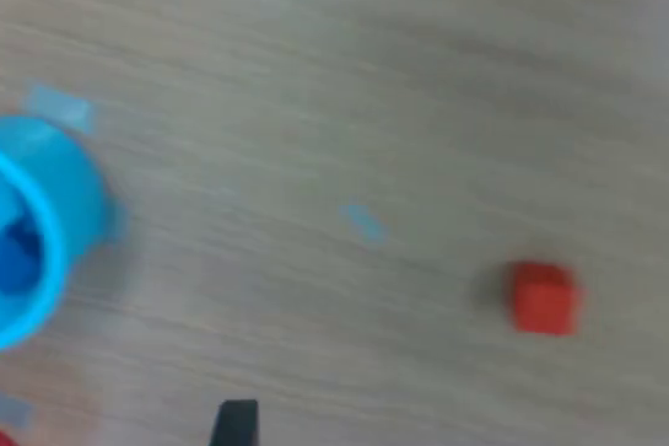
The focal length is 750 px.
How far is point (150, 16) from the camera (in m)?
0.35
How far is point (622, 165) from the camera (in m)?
0.35
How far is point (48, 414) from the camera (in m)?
0.42
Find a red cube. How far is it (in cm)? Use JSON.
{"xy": [546, 294], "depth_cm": 34.8}
